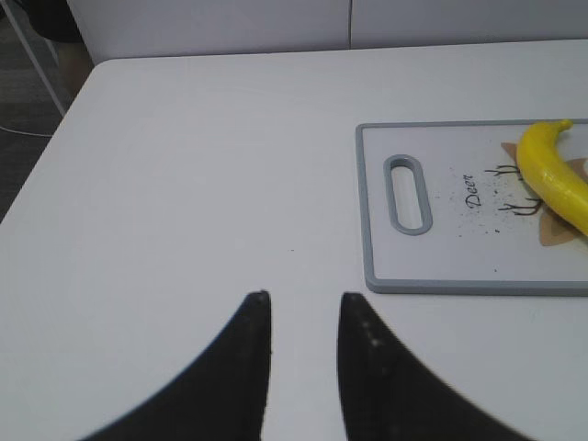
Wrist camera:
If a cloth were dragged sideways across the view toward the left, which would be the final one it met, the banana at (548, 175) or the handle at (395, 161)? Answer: the handle
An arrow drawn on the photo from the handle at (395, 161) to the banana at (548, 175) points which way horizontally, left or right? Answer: right
